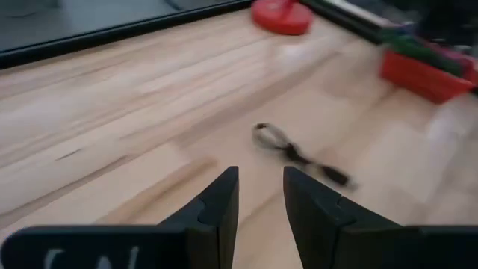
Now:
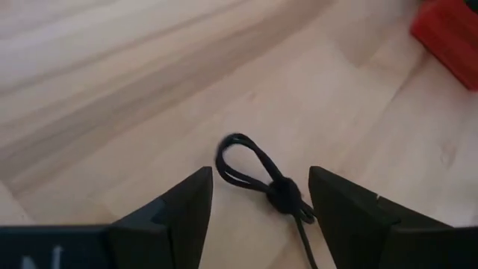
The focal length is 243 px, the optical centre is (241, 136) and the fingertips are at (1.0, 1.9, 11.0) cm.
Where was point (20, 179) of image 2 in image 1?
[183, 143]
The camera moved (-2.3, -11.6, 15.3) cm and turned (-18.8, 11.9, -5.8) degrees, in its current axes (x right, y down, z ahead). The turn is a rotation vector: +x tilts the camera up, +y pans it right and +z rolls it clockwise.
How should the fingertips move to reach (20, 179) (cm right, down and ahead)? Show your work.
Same point in image 1: (183, 143)
Lens distortion: small
Without the rotation = (183, 143) rotated by (18.8, -11.9, 5.8) degrees = (125, 48)
Shift in y = 48 - 179 = -131 px
Pixels from centre = 48 - 136 = -88 px
Depth = (focal length · move down - pixels from centre · move ahead) / shift = (243 · (-11.6) - (-88) · 15.3) / (-131) = (-2818.8 - (-1346.4)) / (-131) = -1472.4 / (-131) = 11.2 cm
Right of the camera = (x - centre x) · depth / focal length = (20 - 241) · 11.2 / 243 = -10.2 cm
Down from the camera = (y - centre y) · depth / focal length = (179 - 136) · 11.2 / 243 = 2.0 cm
Offset = (right, down, depth) - fingertips = (-10.2, 2.0, 11.2) - (1.0, 1.9, 11.0) = (-11.2, 0.1, 0.2) cm
If I closed now, would that point be between the fingertips? no
